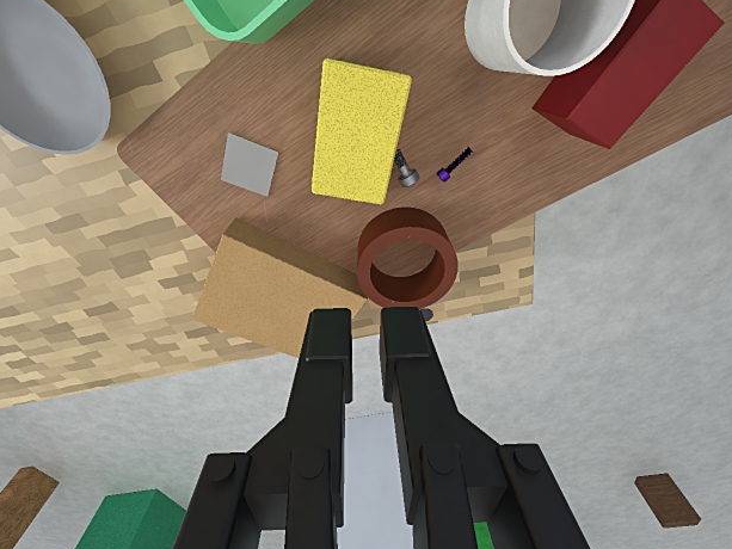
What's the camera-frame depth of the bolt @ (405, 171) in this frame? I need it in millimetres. 307mm
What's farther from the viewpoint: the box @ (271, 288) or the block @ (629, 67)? the box
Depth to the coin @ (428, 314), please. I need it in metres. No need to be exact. 0.43m
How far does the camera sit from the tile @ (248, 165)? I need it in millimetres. 314mm
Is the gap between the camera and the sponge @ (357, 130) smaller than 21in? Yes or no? yes
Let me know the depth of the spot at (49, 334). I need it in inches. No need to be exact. 17in
